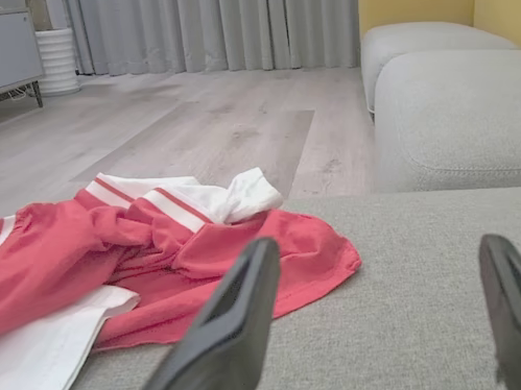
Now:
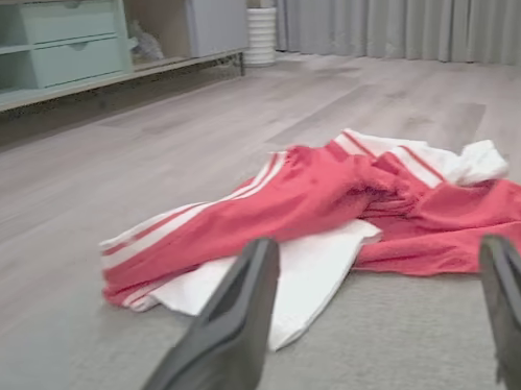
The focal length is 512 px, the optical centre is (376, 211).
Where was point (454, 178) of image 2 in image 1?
[221, 217]
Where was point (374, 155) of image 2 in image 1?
[127, 204]
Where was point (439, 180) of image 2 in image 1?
[202, 222]
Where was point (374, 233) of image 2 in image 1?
[125, 299]
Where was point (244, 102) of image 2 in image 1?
[46, 138]
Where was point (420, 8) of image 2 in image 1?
[235, 18]
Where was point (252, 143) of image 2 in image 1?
[53, 185]
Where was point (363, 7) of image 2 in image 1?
[174, 21]
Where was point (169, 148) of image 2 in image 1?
out of view
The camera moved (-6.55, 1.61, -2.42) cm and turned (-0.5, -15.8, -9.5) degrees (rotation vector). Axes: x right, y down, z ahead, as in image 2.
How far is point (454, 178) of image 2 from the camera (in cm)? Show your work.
In image 1: (221, 217)
Lens distortion: small
Corrected for the turn = (221, 217) rotated by (0.5, 15.8, 9.5) degrees = (367, 199)
Disparity in x = 367 − 454 = -87 px
Pixels from centre = 367 − 376 = -9 px
Depth = (focal length × move right − pixels from centre × move ahead) ÷ disparity = (512 × (-6.55) − (-9) × (-2.42)) ÷ (-87) = (-3353.6 − 21.78) ÷ (-87) = -3375.38 ÷ (-87) = 38.8 cm
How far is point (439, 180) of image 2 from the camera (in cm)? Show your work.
In image 1: (202, 222)
Lens distortion: small
Corrected for the turn = (202, 222) rotated by (0.5, 15.8, 9.5) degrees = (350, 201)
Disparity in x = 350 − 439 = -89 px
Pixels from centre = 350 − 376 = -26 px
Depth = (focal length × move right − pixels from centre × move ahead) ÷ disparity = (512 × (-6.55) − (-26) × (-2.42)) ÷ (-89) = (-3353.6 − 62.92) ÷ (-89) = -3416.52 ÷ (-89) = 38.4 cm
